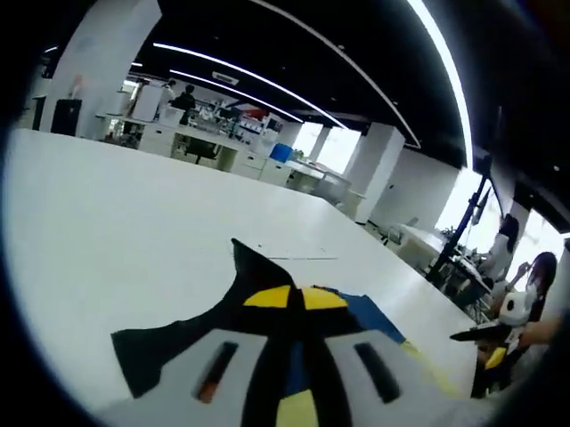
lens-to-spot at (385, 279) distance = 0.5 meters
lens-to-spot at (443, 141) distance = 3.2 meters
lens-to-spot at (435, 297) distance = 0.5 meters
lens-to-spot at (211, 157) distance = 2.9 meters
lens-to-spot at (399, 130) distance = 4.1 meters
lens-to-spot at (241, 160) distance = 2.2 meters
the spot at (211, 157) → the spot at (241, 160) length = 1.1 meters
